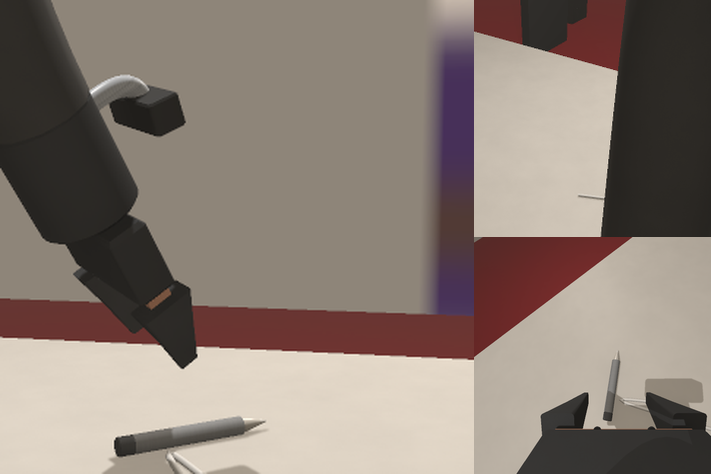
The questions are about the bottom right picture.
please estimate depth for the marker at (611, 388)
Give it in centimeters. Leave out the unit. 22.8
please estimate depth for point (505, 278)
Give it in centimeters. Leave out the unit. 214.0
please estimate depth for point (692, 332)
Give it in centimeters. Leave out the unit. 24.0
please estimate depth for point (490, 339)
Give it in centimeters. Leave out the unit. 165.2
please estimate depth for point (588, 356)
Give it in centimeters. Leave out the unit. 28.5
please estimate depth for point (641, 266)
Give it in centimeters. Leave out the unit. 35.3
